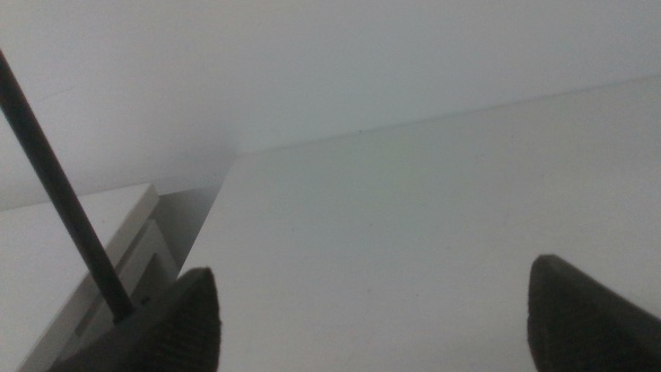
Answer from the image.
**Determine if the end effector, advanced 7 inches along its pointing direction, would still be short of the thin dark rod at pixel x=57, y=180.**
yes

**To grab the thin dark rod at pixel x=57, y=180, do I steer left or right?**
left

